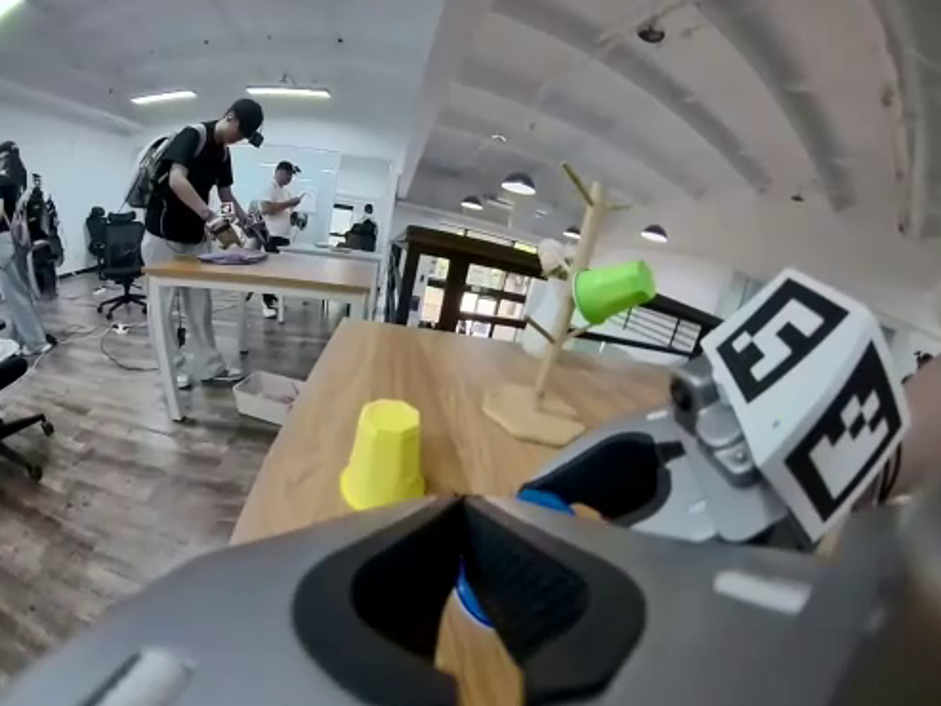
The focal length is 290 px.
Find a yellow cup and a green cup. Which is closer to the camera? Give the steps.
Yellow cup: at (380, 474), depth ≈ 21.5 cm
Green cup: at (609, 290), depth ≈ 30.2 cm
Depths: 21.5 < 30.2
Closer: yellow cup
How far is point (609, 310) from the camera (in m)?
0.314
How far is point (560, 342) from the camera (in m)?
0.390
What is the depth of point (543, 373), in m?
0.410
